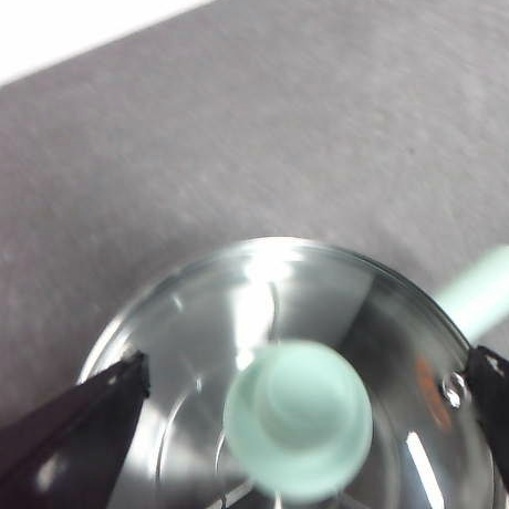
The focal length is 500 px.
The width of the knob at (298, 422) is 4.8 cm.
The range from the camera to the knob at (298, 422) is 14.6 cm.
